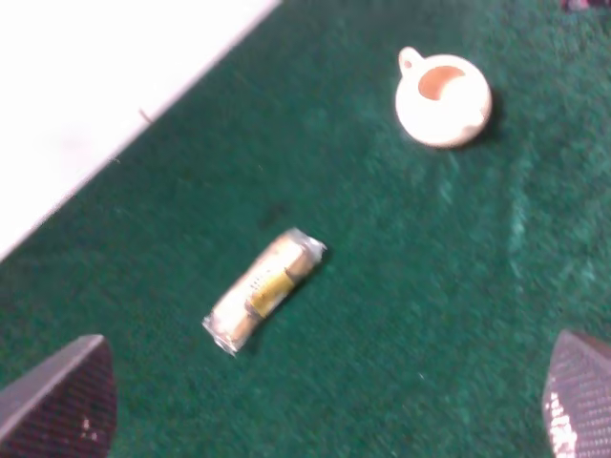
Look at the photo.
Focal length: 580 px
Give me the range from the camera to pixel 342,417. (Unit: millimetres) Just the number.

476

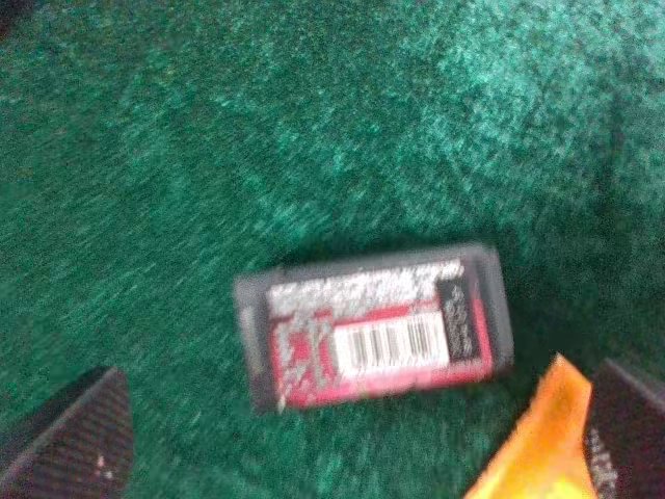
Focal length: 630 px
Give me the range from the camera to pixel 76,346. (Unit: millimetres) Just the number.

241

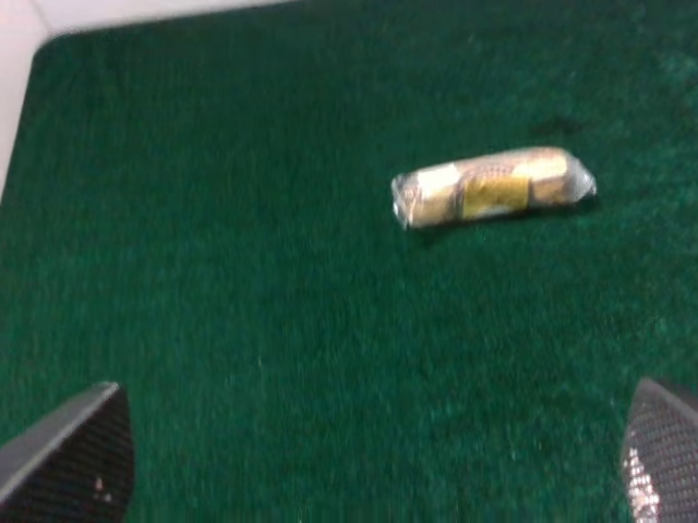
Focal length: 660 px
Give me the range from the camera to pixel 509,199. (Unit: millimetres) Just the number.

440

